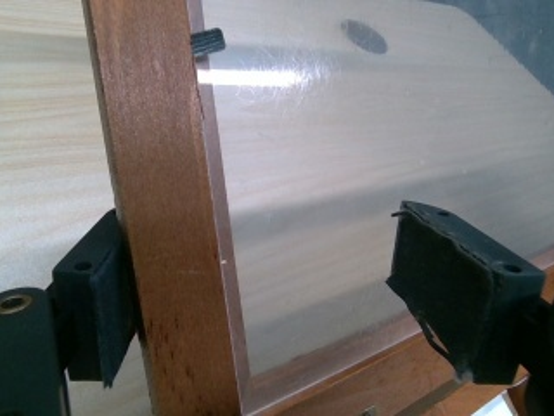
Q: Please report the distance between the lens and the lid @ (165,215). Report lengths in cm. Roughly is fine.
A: Roughly 7 cm from the viewpoint.
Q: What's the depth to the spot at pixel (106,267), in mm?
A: Estimated at 65 mm.
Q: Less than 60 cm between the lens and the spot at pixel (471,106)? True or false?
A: True.
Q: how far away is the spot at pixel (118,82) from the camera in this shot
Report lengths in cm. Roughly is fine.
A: Roughly 6 cm from the viewpoint.
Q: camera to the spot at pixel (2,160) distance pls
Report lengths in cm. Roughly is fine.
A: Estimated at 15 cm.
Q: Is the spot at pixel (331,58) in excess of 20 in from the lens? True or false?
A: False.
